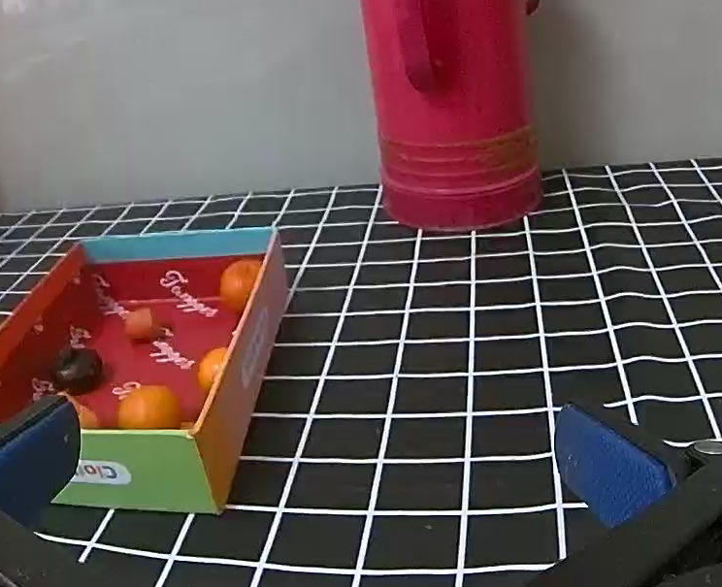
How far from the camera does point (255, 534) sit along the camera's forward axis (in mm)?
352

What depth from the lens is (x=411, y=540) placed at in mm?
338

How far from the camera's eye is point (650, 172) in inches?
26.99

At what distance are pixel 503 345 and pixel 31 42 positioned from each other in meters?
0.641

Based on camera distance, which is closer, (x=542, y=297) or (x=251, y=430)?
(x=251, y=430)

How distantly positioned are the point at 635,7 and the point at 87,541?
66.9cm

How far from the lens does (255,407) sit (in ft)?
1.479

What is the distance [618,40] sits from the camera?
674 millimetres

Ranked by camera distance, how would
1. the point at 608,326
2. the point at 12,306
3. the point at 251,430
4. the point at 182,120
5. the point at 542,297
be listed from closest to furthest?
the point at 251,430, the point at 608,326, the point at 542,297, the point at 12,306, the point at 182,120

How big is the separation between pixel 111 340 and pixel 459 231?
30.8 cm

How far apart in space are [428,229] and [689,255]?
0.230m

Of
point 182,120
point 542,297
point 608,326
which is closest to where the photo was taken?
point 608,326

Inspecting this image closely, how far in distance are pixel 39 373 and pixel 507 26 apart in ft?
1.498

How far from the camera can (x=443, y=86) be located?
1.879 ft

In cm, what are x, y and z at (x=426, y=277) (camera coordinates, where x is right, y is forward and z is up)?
(5.2, 57.0, 1.2)

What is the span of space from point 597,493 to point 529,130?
55.2 centimetres

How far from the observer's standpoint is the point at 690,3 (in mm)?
644

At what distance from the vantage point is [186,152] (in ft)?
2.590

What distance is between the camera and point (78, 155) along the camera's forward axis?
809 millimetres

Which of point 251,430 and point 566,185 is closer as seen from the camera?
point 251,430

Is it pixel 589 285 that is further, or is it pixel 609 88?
pixel 609 88

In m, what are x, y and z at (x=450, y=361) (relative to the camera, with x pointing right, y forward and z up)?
(0.058, 0.468, -0.044)

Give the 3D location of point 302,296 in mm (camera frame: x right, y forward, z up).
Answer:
(-46, 570, -2)
